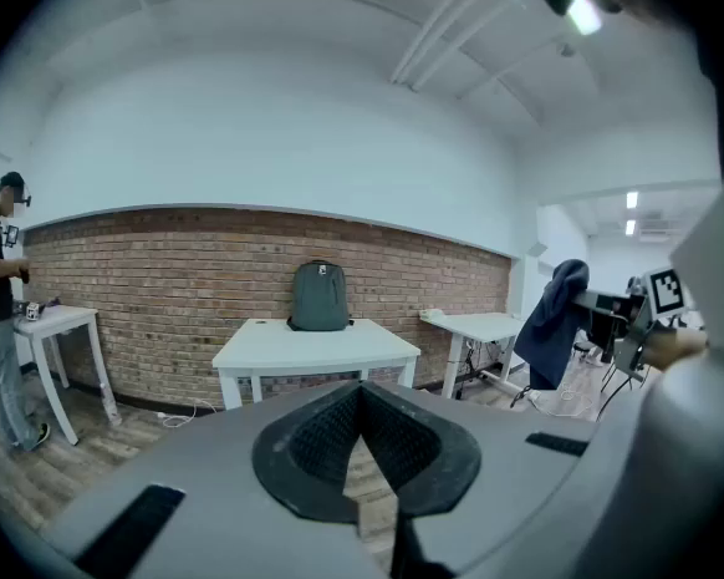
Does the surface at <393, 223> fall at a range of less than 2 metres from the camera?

yes

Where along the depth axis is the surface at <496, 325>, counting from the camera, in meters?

about 1.28 metres

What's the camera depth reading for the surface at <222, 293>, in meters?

about 0.98 metres

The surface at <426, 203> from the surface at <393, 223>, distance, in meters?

about 0.35 metres

